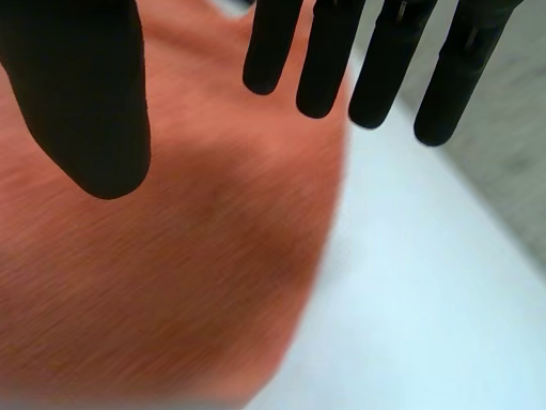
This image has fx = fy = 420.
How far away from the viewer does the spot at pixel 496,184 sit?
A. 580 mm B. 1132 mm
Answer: A
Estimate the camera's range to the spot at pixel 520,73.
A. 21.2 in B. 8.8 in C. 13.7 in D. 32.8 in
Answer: A
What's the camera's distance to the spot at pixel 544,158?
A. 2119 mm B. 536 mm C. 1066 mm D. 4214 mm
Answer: B
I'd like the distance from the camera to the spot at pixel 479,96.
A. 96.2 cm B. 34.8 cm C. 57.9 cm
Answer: C
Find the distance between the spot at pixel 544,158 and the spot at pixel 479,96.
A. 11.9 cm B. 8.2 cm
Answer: A
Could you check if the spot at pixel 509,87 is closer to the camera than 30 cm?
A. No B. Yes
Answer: A
